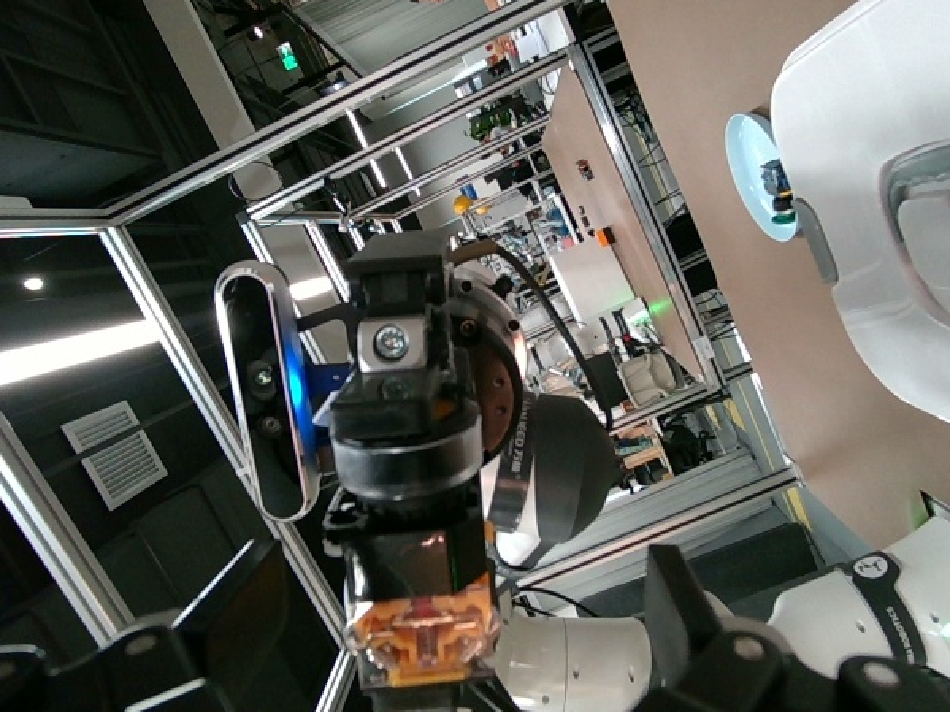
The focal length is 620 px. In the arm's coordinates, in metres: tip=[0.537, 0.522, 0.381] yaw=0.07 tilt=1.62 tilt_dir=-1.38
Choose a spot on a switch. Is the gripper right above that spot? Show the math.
Switch: at (817, 243)
Going straight down, the gripper lands: right of the picture
Gap right in the picture: about 0.043 m (measured in the arm's xy plane; from this camera angle, the point appears left of the landing spot)
Gap up in the picture: about -0.267 m
Picture right, in the arm's axes = (cos(yaw), sin(yaw)) = (cos(0.07), sin(0.07)) = (0.998, 0.070)
Picture up, in the arm's axes = (-sin(yaw), cos(yaw)) = (-0.070, 0.998)
Move = gap right * picture right + gap up * picture up = 0.043 * (0.998, 0.070) + (-0.267) * (-0.070, 0.998) = (0.062, -0.263) m
Target = tip + move = (0.537, 0.522) + (0.062, -0.263) = (0.599, 0.259) m
Length of the move = sqrt(0.062^2 + (-0.263)^2) = 0.270 m
Lined up (within 0.02 m)? 0.270 >= 0.02, so no
